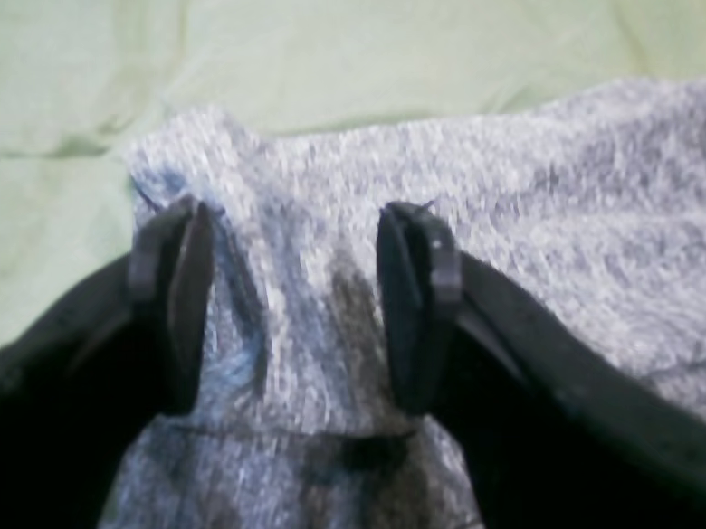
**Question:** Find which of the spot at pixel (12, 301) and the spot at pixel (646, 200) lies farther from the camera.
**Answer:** spot at pixel (646, 200)

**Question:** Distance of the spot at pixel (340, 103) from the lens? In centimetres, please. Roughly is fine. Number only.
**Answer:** 17

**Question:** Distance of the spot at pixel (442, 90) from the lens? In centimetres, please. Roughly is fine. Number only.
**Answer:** 18

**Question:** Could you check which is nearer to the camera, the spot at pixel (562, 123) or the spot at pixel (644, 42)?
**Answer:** spot at pixel (562, 123)

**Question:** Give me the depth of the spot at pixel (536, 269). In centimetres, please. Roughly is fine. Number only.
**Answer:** 15

